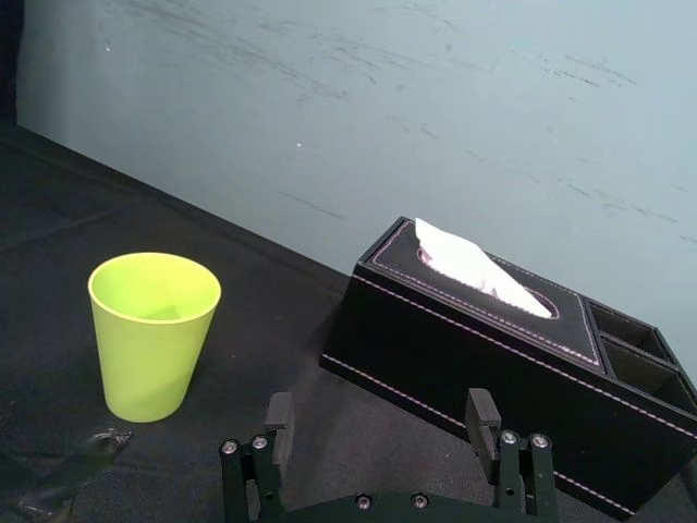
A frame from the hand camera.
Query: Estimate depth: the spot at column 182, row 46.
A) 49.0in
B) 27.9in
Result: B
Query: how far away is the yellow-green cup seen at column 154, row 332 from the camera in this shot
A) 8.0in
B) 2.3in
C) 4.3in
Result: A
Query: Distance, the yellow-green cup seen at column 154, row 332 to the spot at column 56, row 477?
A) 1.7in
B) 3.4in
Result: B
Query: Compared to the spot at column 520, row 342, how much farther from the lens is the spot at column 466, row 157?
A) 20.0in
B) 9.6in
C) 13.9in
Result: C
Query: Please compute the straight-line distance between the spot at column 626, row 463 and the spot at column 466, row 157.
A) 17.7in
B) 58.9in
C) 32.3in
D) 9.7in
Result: A
